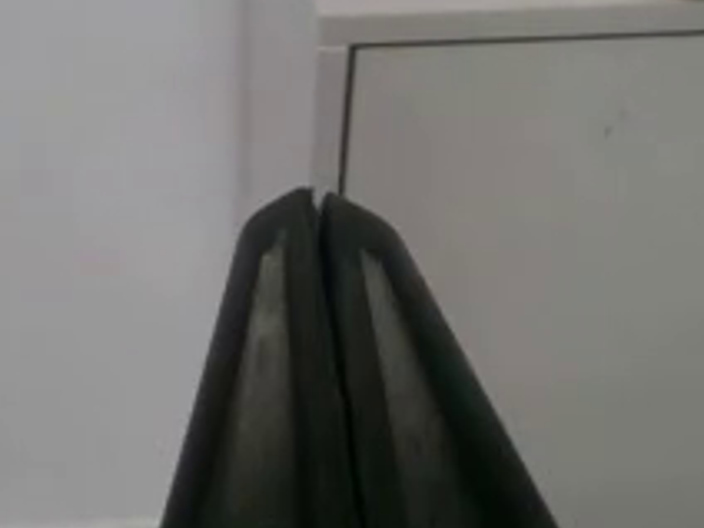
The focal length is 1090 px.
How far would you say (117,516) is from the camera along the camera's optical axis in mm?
959

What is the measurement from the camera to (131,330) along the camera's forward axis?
800mm

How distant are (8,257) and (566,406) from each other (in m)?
0.428

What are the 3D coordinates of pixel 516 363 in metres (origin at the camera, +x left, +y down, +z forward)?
(-0.062, 0.039, 0.438)

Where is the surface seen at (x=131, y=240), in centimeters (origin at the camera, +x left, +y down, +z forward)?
(15.5, -1.6, 73.8)

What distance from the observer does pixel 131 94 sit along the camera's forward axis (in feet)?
2.165

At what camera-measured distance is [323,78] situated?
1.071 feet

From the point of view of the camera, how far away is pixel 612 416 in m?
0.474

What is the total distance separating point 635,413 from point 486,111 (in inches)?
7.35

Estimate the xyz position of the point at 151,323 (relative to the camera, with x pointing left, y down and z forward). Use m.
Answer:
(0.152, 0.045, 0.797)

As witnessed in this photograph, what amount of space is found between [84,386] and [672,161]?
570 mm

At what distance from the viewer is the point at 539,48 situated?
0.335 metres

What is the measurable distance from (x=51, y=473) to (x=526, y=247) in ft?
2.064

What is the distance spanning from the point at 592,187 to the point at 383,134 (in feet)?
0.262

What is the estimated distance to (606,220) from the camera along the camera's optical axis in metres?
0.391

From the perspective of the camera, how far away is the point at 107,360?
0.819m

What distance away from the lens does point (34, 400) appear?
837 millimetres

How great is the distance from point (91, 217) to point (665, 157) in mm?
444
